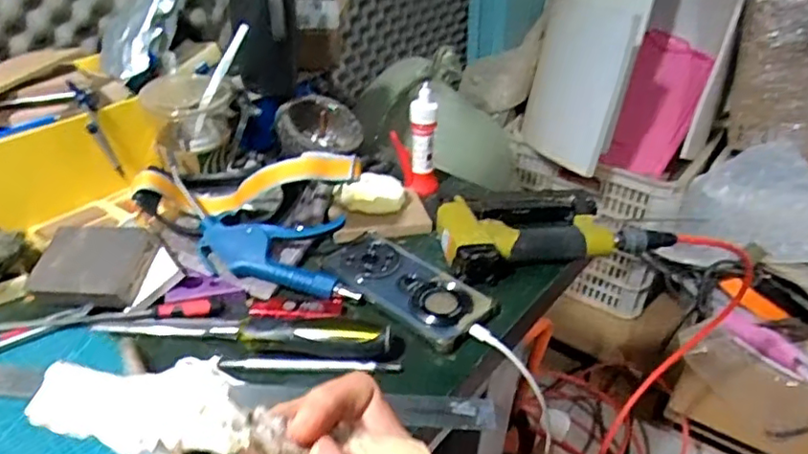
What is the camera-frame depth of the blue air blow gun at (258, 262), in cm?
58.1
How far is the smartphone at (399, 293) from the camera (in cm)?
57.3
